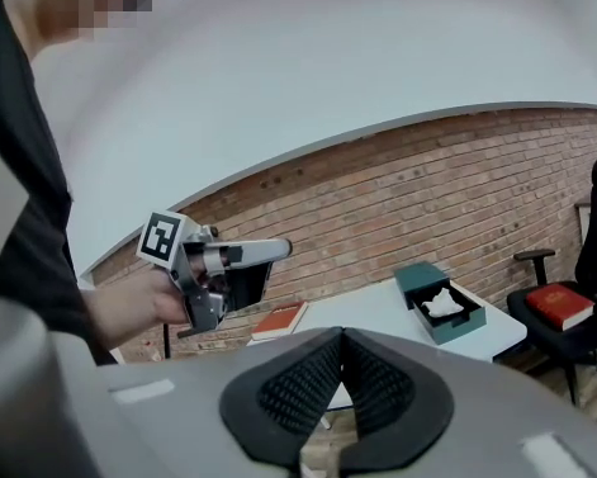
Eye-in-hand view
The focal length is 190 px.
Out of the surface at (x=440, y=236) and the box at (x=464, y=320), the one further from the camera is the surface at (x=440, y=236).
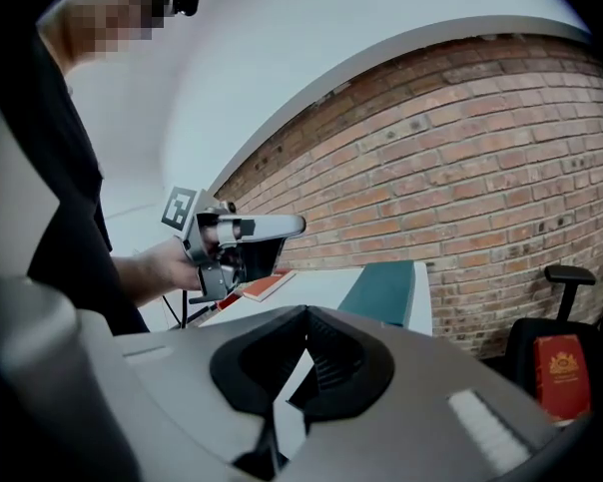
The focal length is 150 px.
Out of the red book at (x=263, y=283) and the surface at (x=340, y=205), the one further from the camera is the red book at (x=263, y=283).
